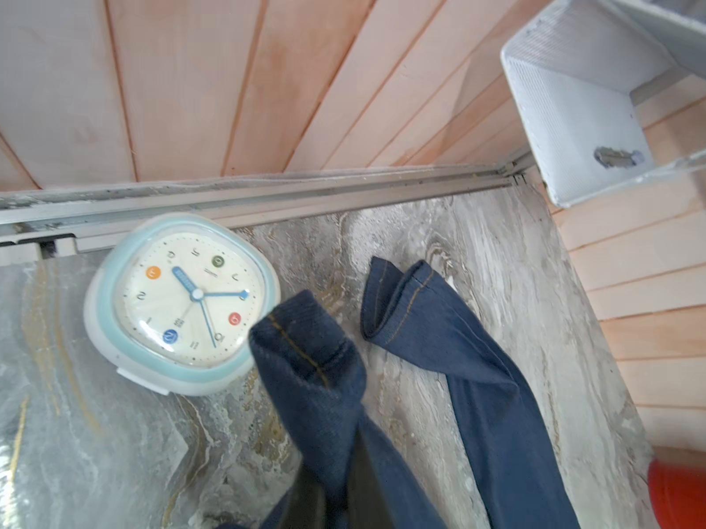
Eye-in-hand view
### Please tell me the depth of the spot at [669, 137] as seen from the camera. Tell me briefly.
Roughly 0.437 metres.

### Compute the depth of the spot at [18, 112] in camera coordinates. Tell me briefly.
Around 0.156 metres.

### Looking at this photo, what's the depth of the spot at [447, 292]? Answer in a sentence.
It's roughly 0.324 metres from the lens.

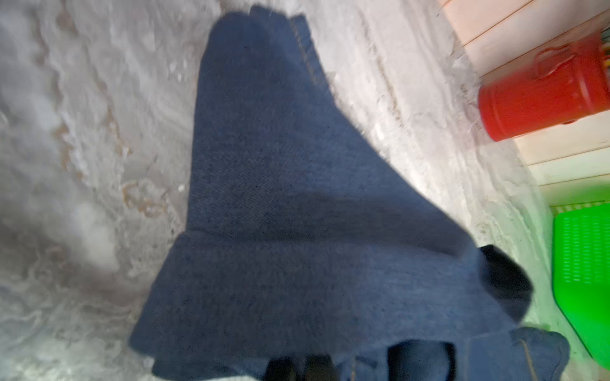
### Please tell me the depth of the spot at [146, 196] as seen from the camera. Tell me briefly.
Roughly 0.113 metres.

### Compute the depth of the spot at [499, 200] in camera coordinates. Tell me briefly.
Around 0.333 metres.

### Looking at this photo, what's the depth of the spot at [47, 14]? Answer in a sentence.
It's roughly 0.103 metres from the lens.

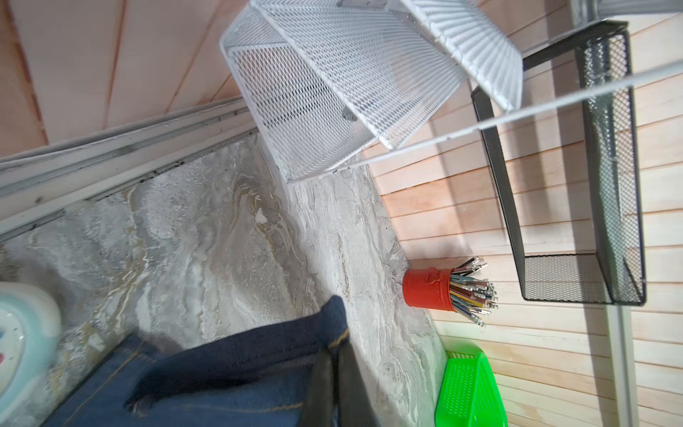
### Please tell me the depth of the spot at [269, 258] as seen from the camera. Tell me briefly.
Roughly 0.355 metres.

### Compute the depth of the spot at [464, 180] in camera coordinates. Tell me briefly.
Around 0.507 metres.

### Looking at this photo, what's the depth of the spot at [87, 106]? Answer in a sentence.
It's roughly 0.221 metres from the lens.

